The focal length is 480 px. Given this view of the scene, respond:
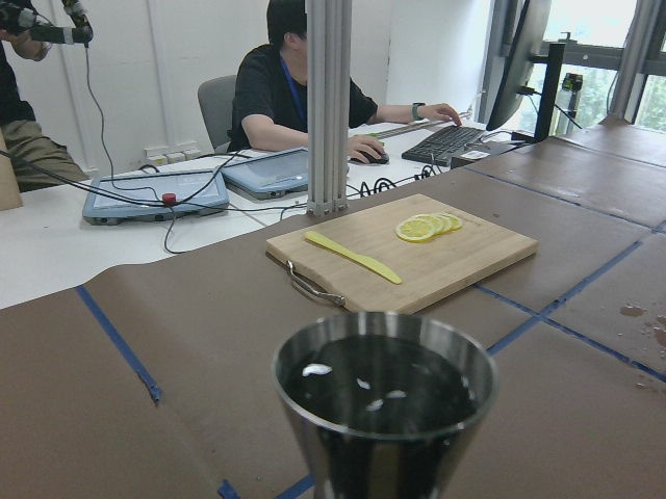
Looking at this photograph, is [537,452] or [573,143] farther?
[573,143]

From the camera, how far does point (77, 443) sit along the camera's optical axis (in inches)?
15.74

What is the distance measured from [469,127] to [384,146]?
14.94 inches

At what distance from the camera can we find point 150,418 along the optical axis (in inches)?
16.73

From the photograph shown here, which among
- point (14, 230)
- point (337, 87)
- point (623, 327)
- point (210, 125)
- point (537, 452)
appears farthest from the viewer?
point (210, 125)

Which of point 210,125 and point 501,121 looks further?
point 210,125

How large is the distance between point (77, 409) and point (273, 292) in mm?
249

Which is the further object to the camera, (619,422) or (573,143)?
(573,143)

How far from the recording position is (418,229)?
2.368ft

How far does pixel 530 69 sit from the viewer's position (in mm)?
1333

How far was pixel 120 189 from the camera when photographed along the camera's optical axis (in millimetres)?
1088

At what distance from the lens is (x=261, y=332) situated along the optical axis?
0.54 metres

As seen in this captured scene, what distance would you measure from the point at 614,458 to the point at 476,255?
1.055 feet

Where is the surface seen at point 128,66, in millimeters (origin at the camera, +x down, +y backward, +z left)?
(-898, -2327, 987)

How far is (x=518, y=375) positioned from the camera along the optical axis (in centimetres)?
48.7

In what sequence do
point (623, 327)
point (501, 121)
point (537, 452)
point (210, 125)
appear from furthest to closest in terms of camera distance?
point (210, 125)
point (501, 121)
point (623, 327)
point (537, 452)

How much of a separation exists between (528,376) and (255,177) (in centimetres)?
85.4

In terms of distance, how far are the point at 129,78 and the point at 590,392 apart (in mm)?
2461

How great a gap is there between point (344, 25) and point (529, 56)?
788 mm

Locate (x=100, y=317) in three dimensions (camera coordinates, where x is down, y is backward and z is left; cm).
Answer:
(7.4, -55.1, 26.5)

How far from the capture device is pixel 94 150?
2366 mm

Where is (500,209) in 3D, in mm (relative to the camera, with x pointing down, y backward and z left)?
(-77, -866, -298)

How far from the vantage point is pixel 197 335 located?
20.78 inches
